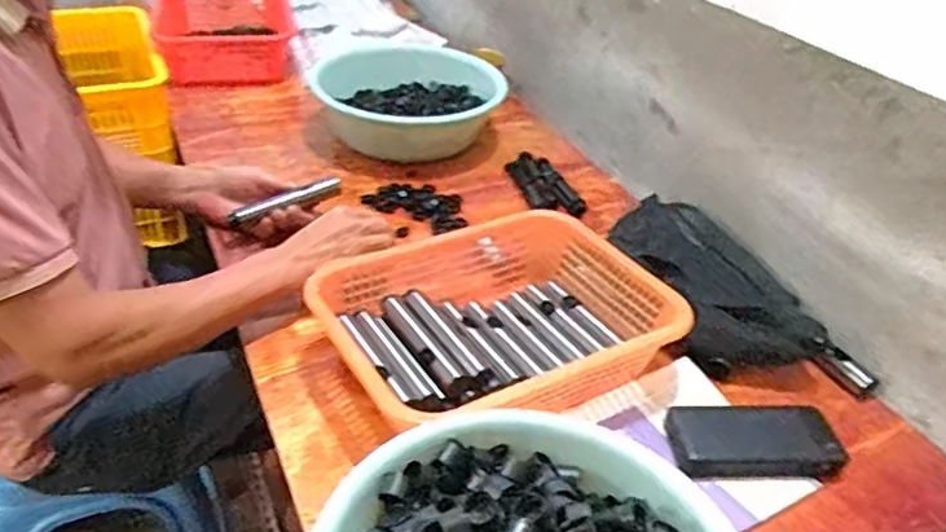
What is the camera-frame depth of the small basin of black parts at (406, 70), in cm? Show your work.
Edge pixels: (306, 84), (509, 84)
Actual span across the view ≈ 33.7 cm
Apparent span = 509 - 306 = 203 px
Focal length ≈ 720 px
Distance from the camera = focal length * actual span / apparent span = 720 * 33.7 / 203 = 119.5 cm
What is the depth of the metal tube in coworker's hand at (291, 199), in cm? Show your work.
Edge pixels: (227, 220), (342, 184)
Actual span across the view ≈ 15.5 cm
Apparent span = sqrt((342 - 227)^2 + (220 - 184)^2) = 121 px
Distance from the camera = focal length * actual span / apparent span = 720 * 15.5 / 121 = 92.2 cm
